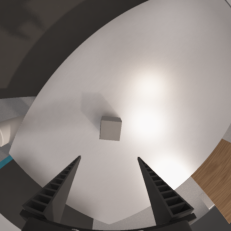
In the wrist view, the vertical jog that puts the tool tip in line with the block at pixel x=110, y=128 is 0.7 inches up.
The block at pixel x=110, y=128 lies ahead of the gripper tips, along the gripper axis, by 3.2 inches.
